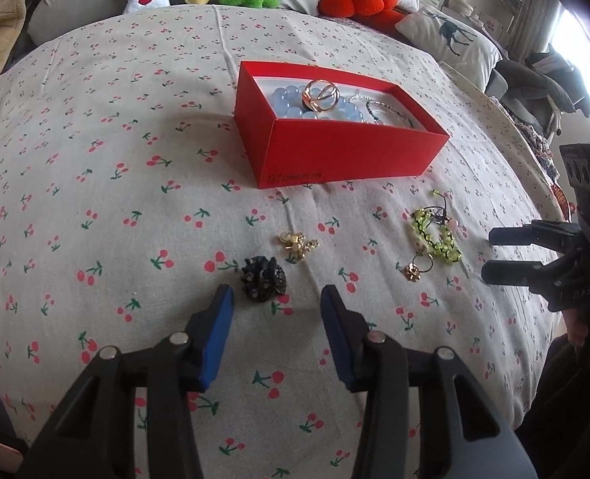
**Question:** How far off is pixel (x=91, y=251) from whoever took this picture?
A. 207 mm
B. 105 mm
**Answer:** B

**Question:** How far does the camera sit from pixel (x=417, y=374)?
A. 67 mm
B. 37 mm
**Answer:** A

**Question:** What's the range from the camera to pixel (x=322, y=54)?
A. 154 mm
B. 312 mm
C. 634 mm
**Answer:** B

